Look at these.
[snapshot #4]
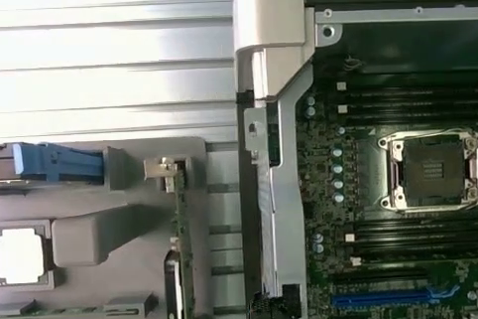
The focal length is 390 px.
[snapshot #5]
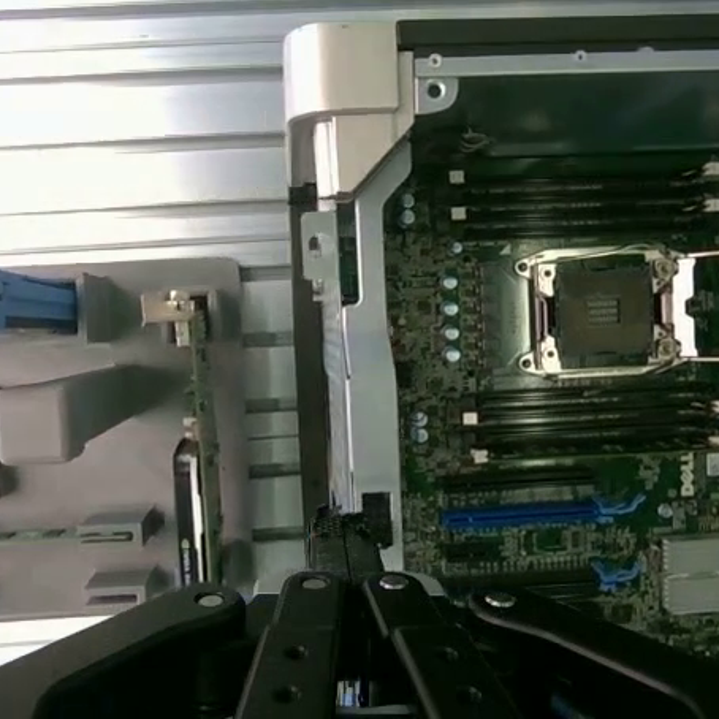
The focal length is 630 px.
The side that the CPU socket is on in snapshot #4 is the right.
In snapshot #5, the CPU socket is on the right.
